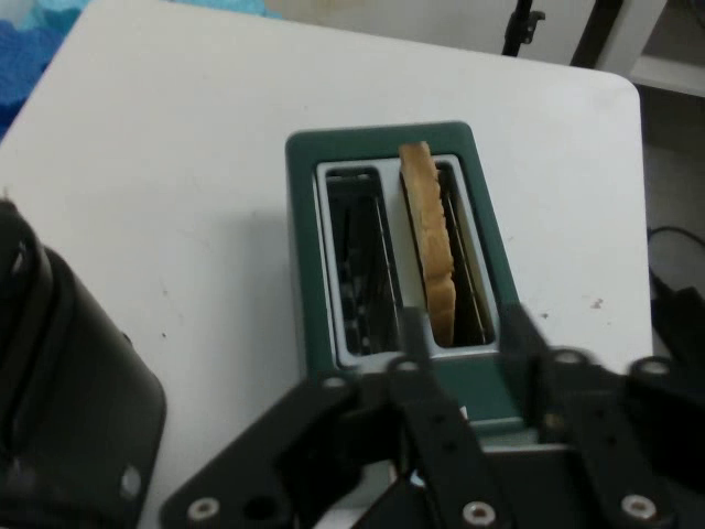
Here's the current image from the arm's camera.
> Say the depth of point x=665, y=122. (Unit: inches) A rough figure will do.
60 in
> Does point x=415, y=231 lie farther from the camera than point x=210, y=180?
no
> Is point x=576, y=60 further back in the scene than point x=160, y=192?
yes
